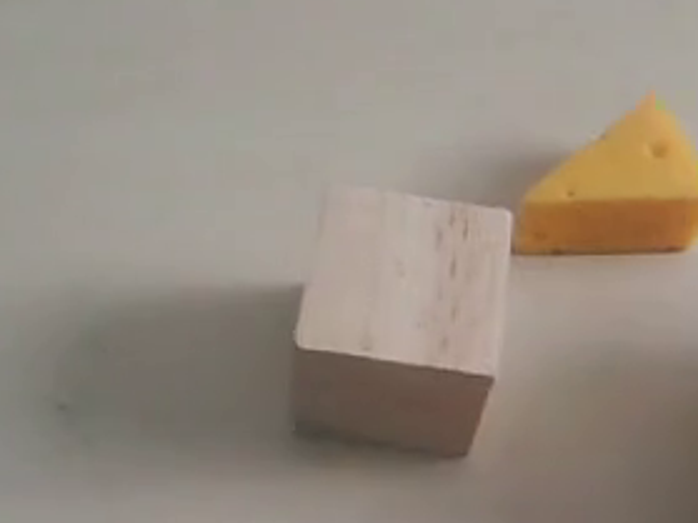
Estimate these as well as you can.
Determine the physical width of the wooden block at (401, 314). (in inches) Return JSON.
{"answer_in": 2.4}
